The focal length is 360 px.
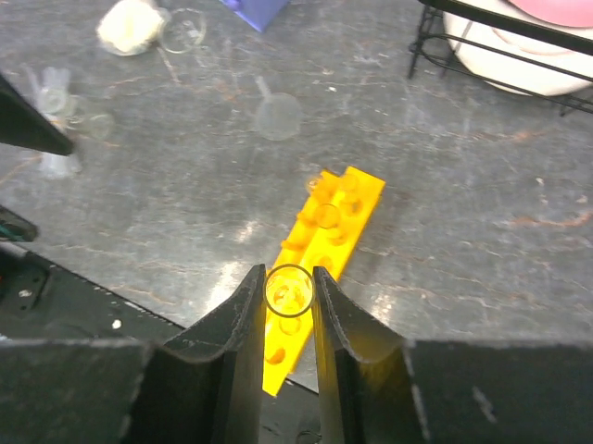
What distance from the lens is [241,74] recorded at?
0.482 meters

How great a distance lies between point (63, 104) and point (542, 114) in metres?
0.561

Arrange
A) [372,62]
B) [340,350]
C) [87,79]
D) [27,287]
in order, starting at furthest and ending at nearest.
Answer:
[87,79]
[27,287]
[372,62]
[340,350]

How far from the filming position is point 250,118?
473 millimetres

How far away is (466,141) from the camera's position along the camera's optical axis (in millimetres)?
427

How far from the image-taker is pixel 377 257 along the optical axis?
0.427 metres

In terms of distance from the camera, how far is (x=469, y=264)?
0.410 metres

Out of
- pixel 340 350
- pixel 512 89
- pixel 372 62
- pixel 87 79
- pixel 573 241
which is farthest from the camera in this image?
pixel 87 79

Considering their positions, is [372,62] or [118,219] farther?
[118,219]

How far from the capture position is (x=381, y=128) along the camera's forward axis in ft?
1.459

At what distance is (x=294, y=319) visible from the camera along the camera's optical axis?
0.345 m

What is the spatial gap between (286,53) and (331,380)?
0.472 meters

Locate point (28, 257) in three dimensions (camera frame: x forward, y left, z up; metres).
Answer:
(0.497, 0.370, -0.048)

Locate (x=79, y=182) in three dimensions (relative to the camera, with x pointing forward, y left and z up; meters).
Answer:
(0.502, 0.301, 0.056)

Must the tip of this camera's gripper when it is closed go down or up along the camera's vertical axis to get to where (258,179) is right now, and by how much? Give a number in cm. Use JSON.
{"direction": "up", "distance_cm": 7.5}

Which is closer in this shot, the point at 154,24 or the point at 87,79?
the point at 154,24

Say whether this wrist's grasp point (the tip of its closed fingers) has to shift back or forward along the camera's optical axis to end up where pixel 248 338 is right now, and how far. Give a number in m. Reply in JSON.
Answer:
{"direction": "back", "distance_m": 0.062}

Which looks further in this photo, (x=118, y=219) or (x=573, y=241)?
(x=118, y=219)

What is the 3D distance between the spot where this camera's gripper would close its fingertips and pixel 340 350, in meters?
0.080

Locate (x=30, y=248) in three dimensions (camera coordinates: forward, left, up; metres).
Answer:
(0.502, 0.370, -0.036)

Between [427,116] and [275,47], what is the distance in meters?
0.217

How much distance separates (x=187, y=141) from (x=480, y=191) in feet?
1.219

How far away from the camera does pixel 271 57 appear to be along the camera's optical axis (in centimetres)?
47.9

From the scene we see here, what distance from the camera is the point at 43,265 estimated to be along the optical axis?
1.615 ft

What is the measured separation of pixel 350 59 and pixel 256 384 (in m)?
0.445

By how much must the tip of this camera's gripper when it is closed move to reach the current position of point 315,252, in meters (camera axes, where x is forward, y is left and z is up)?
(0.200, -0.022, -0.008)

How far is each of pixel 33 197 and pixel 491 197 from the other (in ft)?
1.989
